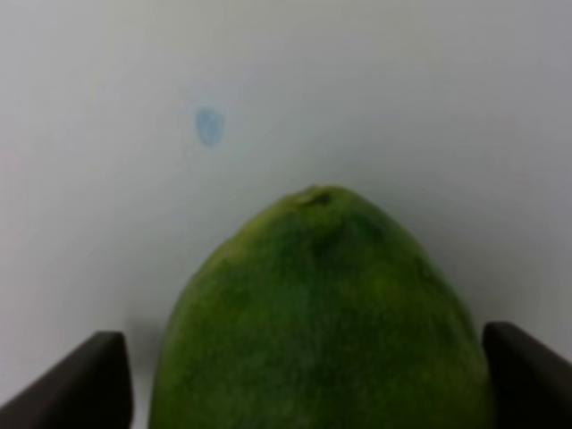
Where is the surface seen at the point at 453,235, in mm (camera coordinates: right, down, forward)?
(43, 5, 142)

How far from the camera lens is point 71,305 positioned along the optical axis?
0.470 feet

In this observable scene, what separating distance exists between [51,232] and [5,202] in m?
0.013

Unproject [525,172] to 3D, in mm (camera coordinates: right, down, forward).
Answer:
(60, -11, 139)

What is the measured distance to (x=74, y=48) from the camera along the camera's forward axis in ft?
0.421

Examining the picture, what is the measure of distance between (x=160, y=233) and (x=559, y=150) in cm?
10.3

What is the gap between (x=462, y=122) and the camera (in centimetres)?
13.5

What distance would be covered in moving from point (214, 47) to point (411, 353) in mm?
82

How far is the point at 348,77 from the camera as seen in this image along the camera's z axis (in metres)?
0.132

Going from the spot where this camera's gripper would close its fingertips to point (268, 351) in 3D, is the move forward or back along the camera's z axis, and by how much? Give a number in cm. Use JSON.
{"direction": "back", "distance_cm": 3.0}

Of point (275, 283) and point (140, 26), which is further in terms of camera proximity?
point (140, 26)

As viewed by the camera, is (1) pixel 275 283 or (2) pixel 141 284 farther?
(2) pixel 141 284

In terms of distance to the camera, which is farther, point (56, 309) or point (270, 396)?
point (56, 309)

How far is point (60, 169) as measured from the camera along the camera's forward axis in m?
0.135

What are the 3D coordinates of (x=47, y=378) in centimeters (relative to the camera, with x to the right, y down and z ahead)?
(-4.2, 2.8, 9.6)

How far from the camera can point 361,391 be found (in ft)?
0.289

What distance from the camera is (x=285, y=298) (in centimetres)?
9.2

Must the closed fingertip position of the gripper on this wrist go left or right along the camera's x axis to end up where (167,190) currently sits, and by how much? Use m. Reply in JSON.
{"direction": "left", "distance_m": 0.033}

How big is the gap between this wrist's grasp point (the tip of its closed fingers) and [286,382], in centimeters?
3.2

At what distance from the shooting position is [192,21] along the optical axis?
128 mm

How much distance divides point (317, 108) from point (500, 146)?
1.84 inches

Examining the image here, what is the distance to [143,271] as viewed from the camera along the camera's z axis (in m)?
0.142

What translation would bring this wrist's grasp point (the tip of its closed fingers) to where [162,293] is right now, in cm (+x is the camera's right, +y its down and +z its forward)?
(-3.6, -0.9, 2.3)

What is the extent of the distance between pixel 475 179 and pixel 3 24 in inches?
4.69
